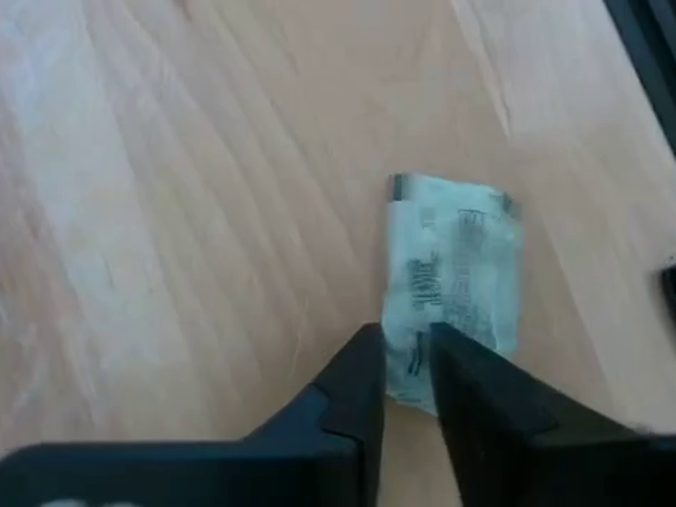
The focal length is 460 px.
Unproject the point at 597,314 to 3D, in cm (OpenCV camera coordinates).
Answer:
(5.7, 1.3, 9.7)

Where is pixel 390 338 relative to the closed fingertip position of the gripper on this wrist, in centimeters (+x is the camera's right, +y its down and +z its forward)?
(-0.5, -0.3, -1.6)

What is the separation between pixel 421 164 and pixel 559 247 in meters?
0.04

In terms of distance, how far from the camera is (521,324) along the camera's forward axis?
9.3 centimetres

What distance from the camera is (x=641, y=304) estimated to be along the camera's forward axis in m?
0.10

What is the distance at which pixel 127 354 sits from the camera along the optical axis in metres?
0.09

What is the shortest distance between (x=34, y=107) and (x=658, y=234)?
0.448ft

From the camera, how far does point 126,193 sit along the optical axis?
0.10 metres

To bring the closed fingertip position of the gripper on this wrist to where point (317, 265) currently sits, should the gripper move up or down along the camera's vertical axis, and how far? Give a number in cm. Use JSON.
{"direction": "up", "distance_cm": 1.8}

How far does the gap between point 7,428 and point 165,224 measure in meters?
0.05

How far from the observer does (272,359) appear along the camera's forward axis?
3.68 inches

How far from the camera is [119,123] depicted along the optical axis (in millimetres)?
96

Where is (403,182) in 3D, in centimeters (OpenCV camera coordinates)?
(1.4, -1.5, 9.6)

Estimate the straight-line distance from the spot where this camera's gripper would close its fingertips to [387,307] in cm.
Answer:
1.9

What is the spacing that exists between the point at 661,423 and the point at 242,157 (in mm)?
108

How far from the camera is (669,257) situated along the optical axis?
0.323 ft

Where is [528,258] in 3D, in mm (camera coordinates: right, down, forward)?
(41, 1, 96)

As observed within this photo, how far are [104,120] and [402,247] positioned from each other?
0.218ft

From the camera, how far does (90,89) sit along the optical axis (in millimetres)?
96

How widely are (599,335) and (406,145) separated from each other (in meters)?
0.06

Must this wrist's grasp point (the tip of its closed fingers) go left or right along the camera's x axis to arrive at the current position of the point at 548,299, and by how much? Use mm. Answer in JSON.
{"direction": "right", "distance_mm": 29}

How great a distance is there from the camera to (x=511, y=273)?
3.67 inches
